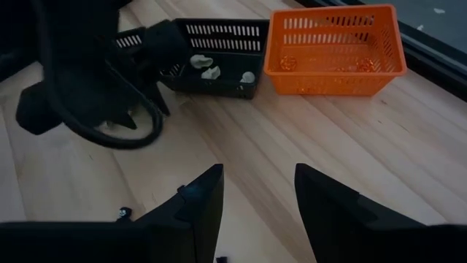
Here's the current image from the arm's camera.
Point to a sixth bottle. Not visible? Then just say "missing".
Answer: missing
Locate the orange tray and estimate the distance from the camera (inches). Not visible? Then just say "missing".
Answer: (336, 42), 13.7 inches
